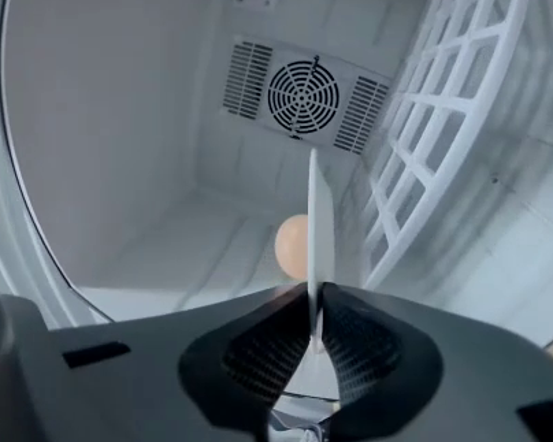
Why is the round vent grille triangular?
The vent grille isn't triangular; it is circular, with a pattern of rings.
is the camera less than 100 mm away from the rack located at (457, 101)
(Y/N)
Y
Who is nearer to the camera, point (226, 216) or point (503, 248)?
point (503, 248)
Looking at this photo, is point (345, 331) or the fan located at (303, 96) farther from where the picture was taken?
the fan located at (303, 96)
Which is closest to the camera between point (201, 155) and point (136, 134)?
point (136, 134)
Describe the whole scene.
The view looks into a pale, box-like interior that resembles a fridge, with a round fan grille and slotted vents on the back wall and a white grid rack on the right. In front, dark gripper fingers hold a thin white object. A smooth, peach-coloured rounded object is visible just behind it.
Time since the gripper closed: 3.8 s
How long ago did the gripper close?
3.8 seconds
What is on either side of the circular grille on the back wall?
There is a panel of slotted vents on each side of it.
